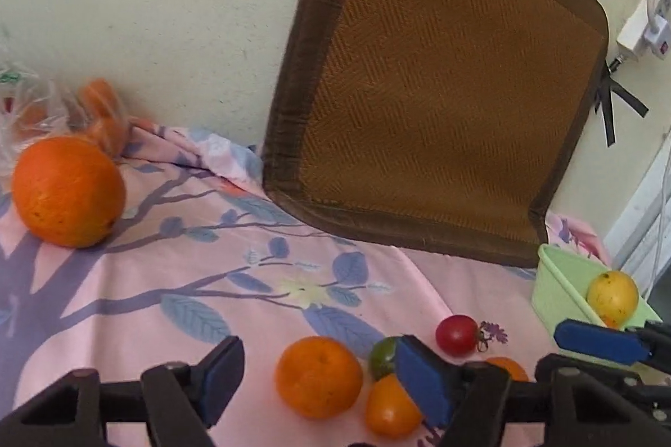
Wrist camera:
Suppose both were swapped for identical balls at the same spots. Which ball would appear larger, the large orange near (67,186) or the yellow fruit near (613,296)?
Answer:
the large orange
To hide the large orange near (67,186), which half of the photo should you cover, the right or left?
Answer:
left
Viewing this image upside down (turned, not mirrored), which side of the large orange near (67,186) is the yellow fruit near (613,296) on, right or left?
Answer:
left
If this photo is mirrored horizontally, which side of the small orange near (316,374) will the yellow fruit near (613,296) be on, right or left?
Answer:
left
Suppose the small orange near (316,374) were placed in the yellow fruit near (613,296)'s spot. Would it appear larger in the camera image than it does now?
Answer:
no
